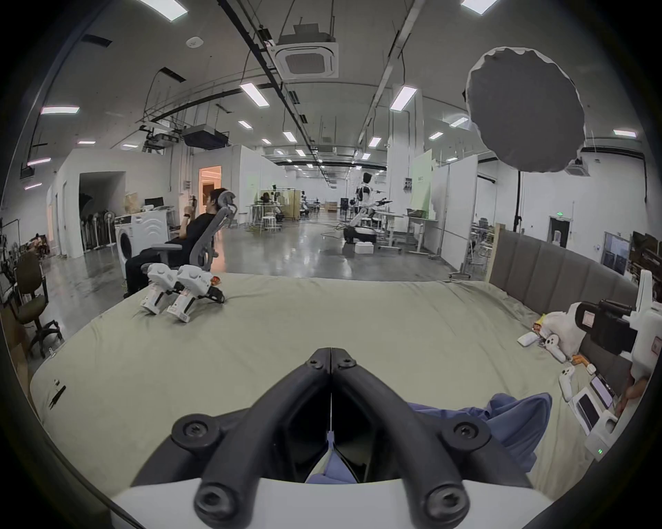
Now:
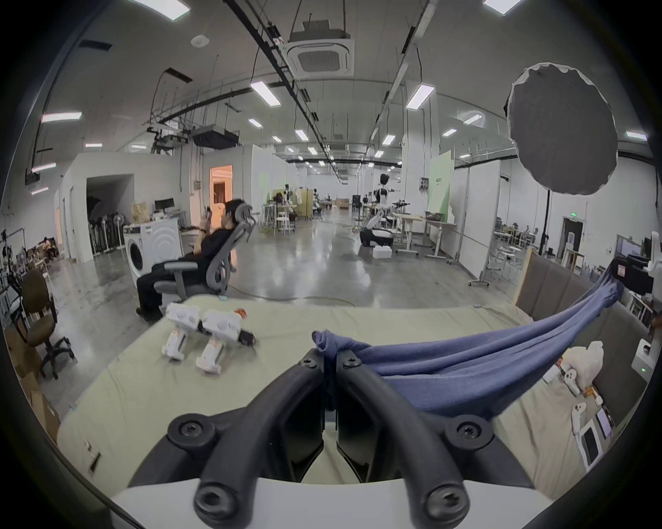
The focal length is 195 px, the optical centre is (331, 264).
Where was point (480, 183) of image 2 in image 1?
[458, 179]
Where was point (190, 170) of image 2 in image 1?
[180, 170]
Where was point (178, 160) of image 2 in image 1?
[168, 160]
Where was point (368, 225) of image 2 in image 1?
[351, 222]
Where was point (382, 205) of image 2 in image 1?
[364, 203]
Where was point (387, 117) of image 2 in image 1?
[373, 120]
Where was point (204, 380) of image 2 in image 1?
[172, 326]
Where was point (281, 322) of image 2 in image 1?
[251, 286]
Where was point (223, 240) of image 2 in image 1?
[206, 223]
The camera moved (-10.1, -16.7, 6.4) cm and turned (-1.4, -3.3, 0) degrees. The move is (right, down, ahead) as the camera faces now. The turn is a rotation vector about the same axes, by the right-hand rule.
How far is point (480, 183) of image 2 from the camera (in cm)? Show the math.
In image 1: (458, 179)
Lens distortion: too large to triangulate
Depth by eye ≈ 225.4 cm
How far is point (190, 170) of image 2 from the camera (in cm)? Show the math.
In image 1: (180, 170)
Lens distortion: too large to triangulate
Depth by eye ≈ 521.9 cm
